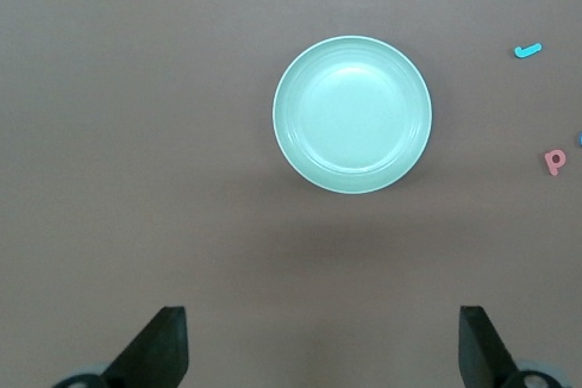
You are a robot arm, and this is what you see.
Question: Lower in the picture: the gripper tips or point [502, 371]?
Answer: point [502, 371]

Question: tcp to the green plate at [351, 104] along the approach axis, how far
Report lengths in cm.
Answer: 43.5 centimeters

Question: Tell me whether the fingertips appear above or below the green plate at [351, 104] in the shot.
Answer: below

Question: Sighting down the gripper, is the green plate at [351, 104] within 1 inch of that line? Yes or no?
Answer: no

